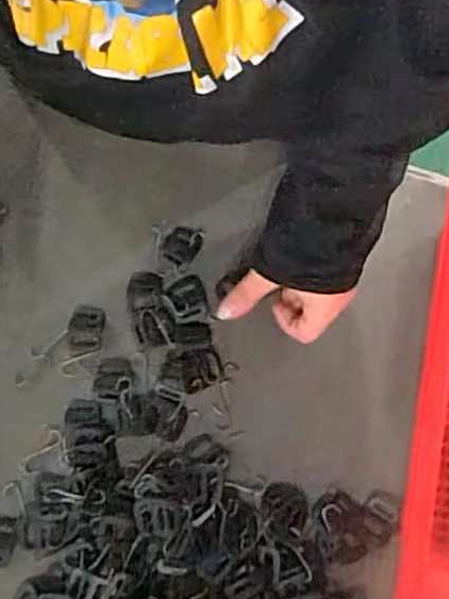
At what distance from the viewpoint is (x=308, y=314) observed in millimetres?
477

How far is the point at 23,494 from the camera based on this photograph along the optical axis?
50.1 centimetres

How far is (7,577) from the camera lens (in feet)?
1.603

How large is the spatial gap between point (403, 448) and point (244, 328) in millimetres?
143

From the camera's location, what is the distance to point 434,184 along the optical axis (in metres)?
0.548

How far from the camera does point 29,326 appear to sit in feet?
1.697

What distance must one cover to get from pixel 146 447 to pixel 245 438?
0.235 feet

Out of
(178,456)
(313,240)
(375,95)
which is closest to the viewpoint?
(375,95)

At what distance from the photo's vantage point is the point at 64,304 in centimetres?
52.1

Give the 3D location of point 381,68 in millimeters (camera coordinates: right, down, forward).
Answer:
(84, -124, 364)

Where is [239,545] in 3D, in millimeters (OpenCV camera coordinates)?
(10, 169, 490)

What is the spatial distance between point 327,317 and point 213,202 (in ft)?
0.407

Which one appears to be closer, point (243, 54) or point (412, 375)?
point (243, 54)

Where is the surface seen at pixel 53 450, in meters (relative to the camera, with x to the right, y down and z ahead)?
(-0.123, 0.108, 0.503)

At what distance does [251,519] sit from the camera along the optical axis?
49.5cm

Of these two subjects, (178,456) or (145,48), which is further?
(178,456)

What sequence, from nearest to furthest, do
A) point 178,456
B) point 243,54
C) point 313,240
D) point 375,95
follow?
point 243,54 → point 375,95 → point 313,240 → point 178,456

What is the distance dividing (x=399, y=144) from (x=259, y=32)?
123 mm

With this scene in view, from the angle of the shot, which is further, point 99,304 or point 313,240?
point 99,304

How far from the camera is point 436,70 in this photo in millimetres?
359

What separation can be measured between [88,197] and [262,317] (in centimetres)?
16.2

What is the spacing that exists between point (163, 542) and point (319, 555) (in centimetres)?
11.0

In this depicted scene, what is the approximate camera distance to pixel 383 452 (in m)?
0.506
